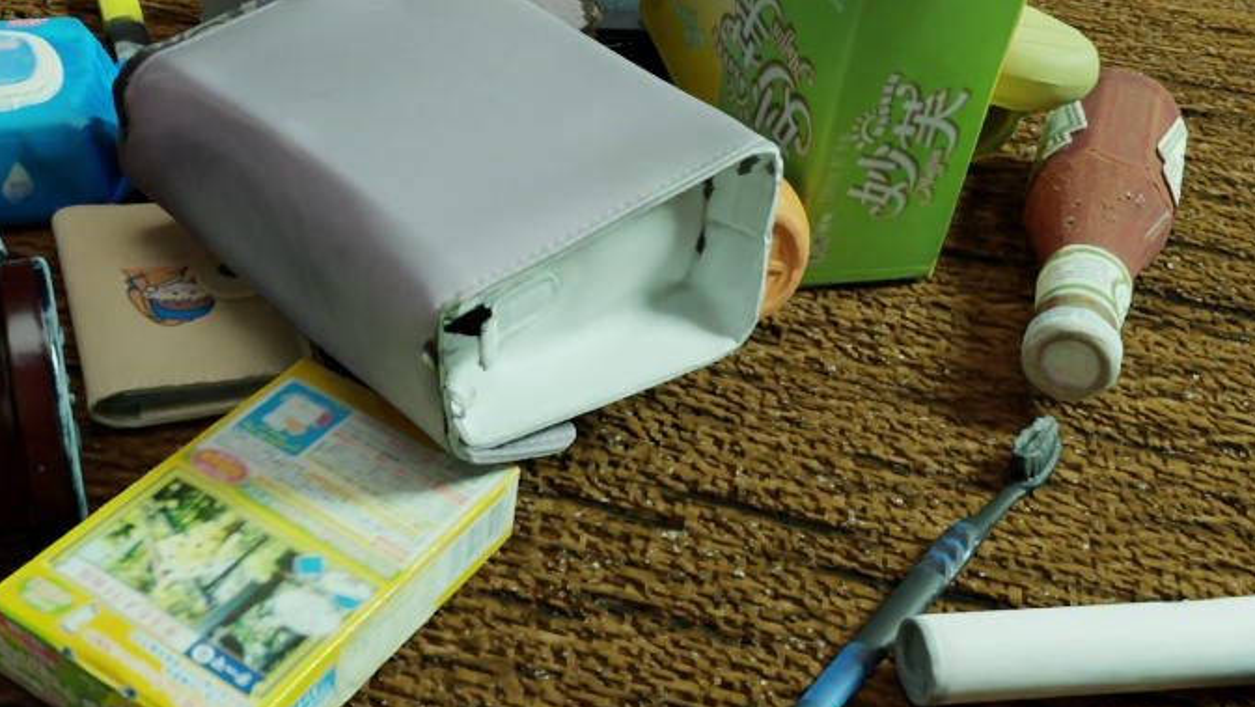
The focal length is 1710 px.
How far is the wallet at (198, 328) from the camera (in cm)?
60.9
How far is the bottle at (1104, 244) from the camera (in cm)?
68.9
